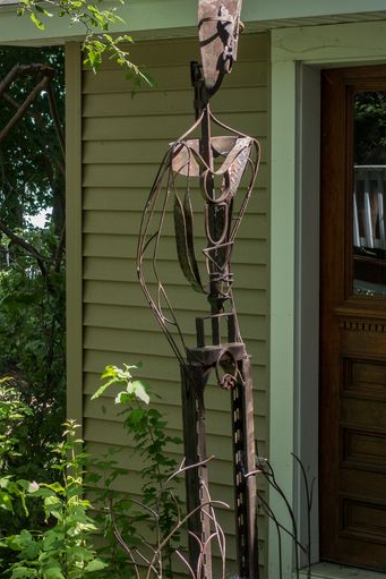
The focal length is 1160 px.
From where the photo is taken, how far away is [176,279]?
234 inches

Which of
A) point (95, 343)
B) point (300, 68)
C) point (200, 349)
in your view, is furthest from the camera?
point (95, 343)

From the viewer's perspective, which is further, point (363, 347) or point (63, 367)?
point (63, 367)

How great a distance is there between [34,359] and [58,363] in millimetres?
258

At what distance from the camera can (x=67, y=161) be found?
20.9 ft

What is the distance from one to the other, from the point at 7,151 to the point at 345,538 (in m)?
12.8

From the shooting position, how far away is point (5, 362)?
804 cm

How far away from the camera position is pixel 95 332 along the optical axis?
20.8 feet

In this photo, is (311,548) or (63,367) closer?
(311,548)

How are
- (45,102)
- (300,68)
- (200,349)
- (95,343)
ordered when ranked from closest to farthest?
(200,349), (300,68), (95,343), (45,102)

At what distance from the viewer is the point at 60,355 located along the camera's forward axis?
7550mm

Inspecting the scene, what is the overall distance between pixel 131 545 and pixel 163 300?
1308 mm

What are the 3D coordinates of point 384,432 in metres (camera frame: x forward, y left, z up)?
(5.35, -0.89, -0.66)

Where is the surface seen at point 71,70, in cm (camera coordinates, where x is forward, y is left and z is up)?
(633, 66, 119)

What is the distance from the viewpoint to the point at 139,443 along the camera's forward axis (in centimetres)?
561

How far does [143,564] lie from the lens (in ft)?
19.5

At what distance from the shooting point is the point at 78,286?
20.8 feet

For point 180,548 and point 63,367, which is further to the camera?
point 63,367

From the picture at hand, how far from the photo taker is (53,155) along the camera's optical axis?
15102 mm

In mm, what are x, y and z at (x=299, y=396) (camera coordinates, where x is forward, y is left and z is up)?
(5403, -497, -497)

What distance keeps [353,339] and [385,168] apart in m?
0.81

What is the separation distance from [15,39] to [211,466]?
7.95ft

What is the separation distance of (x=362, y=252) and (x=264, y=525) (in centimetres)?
138
